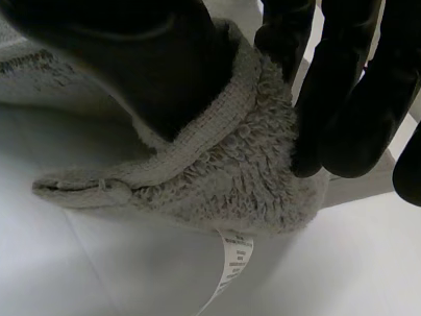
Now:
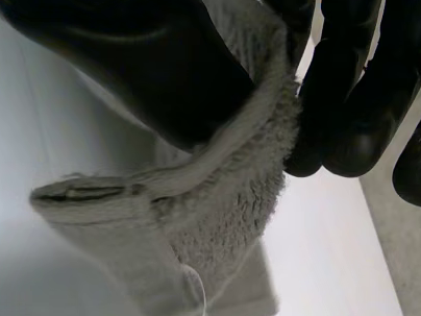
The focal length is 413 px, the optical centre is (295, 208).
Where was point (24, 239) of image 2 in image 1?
[35, 304]
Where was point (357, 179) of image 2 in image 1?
out of view
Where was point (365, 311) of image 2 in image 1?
out of view
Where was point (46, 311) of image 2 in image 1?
out of view
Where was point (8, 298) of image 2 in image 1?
out of view
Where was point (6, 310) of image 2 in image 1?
out of view
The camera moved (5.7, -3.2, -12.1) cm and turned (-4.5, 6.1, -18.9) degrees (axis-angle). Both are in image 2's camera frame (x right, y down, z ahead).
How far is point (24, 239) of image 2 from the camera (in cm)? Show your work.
Match in image 1: (35, 304)
Lens distortion: small
Corrected for the turn = (35, 304) rotated by (4.5, -6.1, 18.9) degrees = (-42, 174)
Parallax in x = -42 − 24 = -66 px
Pixels from centre = -42 − 295 = -337 px
Depth = (focal length × move right − pixels from centre × move ahead) / parallax = (413 × 5.7 − (-337) × (-12.1)) / (-66) = (2354.1 − 4077.7) / (-66) = -1723.6 / (-66) = 26.1 cm
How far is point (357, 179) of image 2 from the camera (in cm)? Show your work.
Match in image 1: out of view, so can't triangulate
Estimated depth ≈ 75.1 cm
